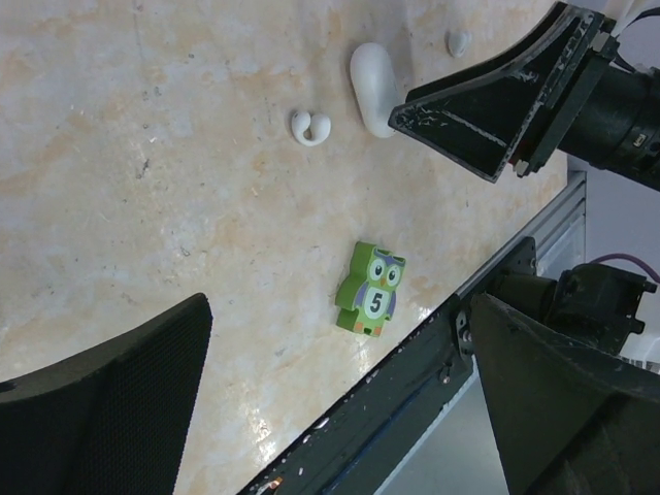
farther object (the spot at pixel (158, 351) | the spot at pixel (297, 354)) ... The spot at pixel (297, 354)
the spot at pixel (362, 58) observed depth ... 31.1 cm
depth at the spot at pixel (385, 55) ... 32.3 cm
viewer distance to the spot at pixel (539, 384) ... 9.5 cm
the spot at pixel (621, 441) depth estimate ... 6.8 cm
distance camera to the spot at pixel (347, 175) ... 33.9 cm
